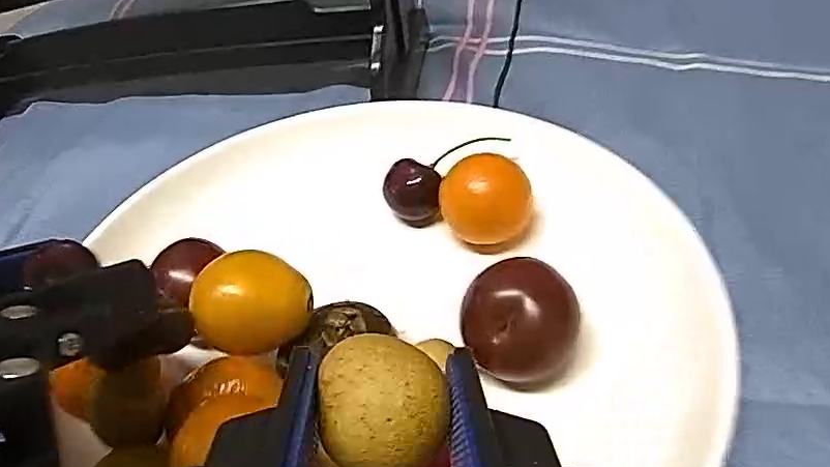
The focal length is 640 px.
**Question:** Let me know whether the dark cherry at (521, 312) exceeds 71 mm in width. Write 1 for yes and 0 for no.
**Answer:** 0

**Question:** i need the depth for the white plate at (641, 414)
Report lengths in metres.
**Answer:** Roughly 0.186 m.

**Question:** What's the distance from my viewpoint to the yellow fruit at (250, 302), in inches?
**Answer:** Maybe 7.8 in.

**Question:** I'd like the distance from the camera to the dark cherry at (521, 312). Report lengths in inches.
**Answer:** Somewhere near 7.6 in.

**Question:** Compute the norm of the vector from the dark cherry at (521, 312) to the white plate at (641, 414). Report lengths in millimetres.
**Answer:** About 53 mm apart.

